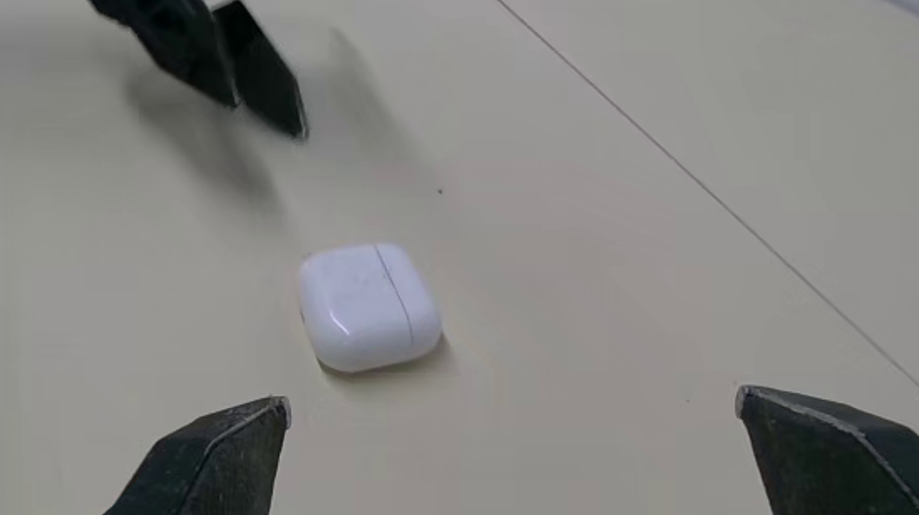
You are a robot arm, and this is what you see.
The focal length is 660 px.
How far away from the viewer does the case sit?
a. 22.6 centimeters b. 55.6 centimeters c. 35.4 centimeters d. 87.3 centimeters
Answer: a
Let's figure out how wide the case is.
a. 9.4 centimeters b. 4.5 centimeters c. 1.0 centimeters d. 2.2 centimeters
Answer: b
